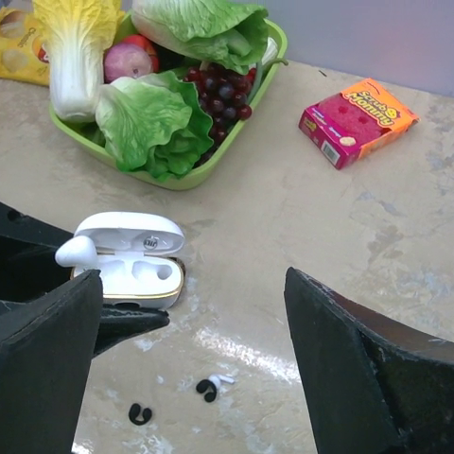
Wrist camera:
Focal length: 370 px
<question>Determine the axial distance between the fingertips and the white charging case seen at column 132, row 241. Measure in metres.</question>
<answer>0.032 m</answer>
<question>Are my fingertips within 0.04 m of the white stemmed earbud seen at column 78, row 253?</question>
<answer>nope</answer>
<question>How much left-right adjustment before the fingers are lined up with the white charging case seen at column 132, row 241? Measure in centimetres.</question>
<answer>left: 3.0 cm</answer>
